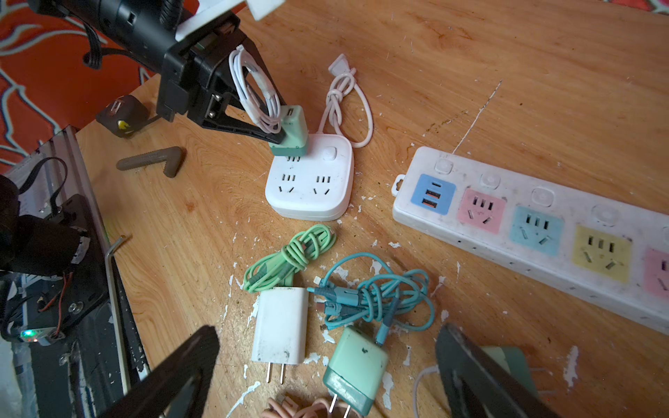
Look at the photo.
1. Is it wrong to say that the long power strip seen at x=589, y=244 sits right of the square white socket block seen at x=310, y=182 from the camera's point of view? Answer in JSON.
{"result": "no"}
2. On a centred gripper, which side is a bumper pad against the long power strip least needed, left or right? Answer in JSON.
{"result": "left"}
